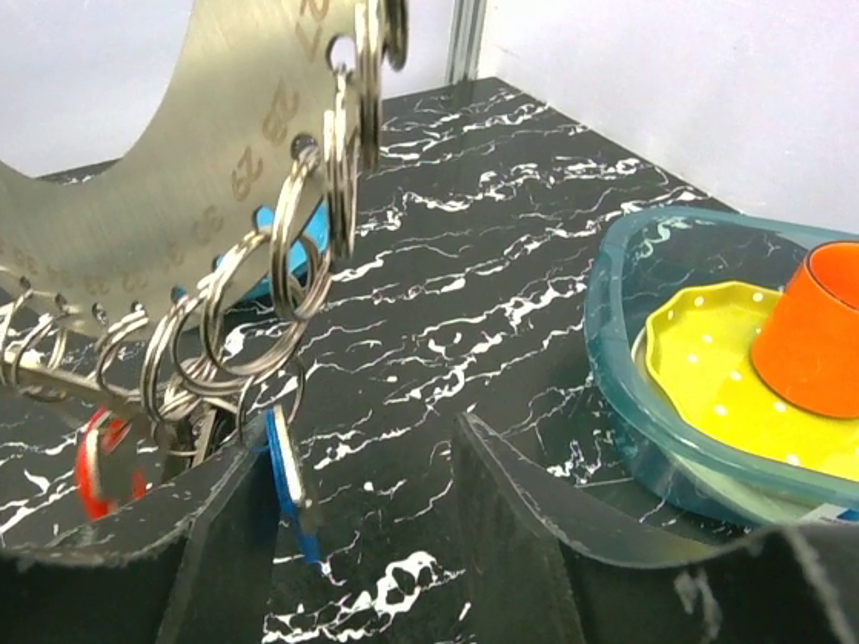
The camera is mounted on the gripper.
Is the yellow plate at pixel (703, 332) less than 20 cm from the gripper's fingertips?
no

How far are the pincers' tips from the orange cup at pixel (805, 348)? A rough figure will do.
I'd put it at 36 cm.

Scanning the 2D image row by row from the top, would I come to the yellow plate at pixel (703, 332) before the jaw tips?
Yes.

